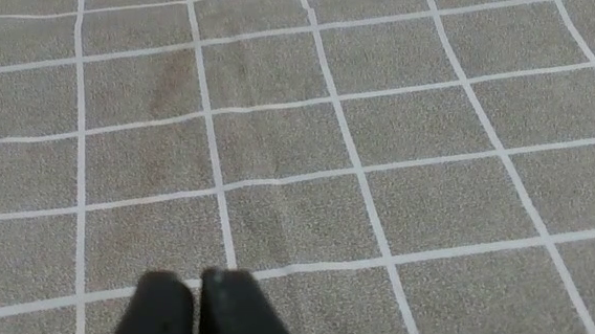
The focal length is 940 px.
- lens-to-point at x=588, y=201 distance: 31.7 cm
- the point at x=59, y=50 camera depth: 38.3 cm
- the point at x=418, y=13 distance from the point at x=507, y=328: 15.7 cm
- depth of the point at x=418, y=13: 39.5 cm
